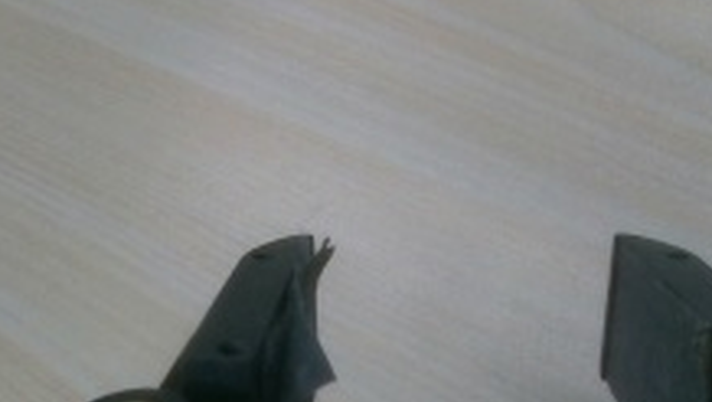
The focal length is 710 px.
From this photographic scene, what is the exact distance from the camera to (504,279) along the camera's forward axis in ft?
0.475

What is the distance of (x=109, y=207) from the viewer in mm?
182

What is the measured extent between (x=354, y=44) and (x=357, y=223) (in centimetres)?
5.2

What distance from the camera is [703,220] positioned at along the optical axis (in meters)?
0.139

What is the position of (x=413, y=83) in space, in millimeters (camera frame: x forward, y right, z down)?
(175, 14, -29)

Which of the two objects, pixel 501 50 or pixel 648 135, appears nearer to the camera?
pixel 648 135

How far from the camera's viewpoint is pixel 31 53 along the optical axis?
0.715ft

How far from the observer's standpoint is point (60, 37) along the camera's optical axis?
0.717ft

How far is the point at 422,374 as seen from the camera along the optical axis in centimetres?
14.0

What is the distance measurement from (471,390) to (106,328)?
86 mm

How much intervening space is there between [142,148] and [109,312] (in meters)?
0.045

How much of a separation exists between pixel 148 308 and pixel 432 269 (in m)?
0.067

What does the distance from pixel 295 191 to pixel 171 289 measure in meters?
0.037

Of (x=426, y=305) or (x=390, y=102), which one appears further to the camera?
(x=390, y=102)

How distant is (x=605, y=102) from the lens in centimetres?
15.8

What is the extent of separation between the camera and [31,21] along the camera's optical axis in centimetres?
22.6

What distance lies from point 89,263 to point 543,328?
0.109m

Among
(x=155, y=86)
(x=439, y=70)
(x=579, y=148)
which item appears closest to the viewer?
(x=579, y=148)

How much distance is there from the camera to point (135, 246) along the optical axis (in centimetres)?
17.4

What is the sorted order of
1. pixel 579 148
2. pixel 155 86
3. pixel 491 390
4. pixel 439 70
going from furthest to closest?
1. pixel 155 86
2. pixel 439 70
3. pixel 579 148
4. pixel 491 390

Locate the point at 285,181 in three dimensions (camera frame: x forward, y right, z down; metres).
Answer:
(0.172, -0.017, -0.004)

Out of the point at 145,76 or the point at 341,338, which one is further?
the point at 145,76

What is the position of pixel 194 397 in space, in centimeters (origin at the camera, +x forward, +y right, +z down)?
(7.1, -1.6, 2.0)
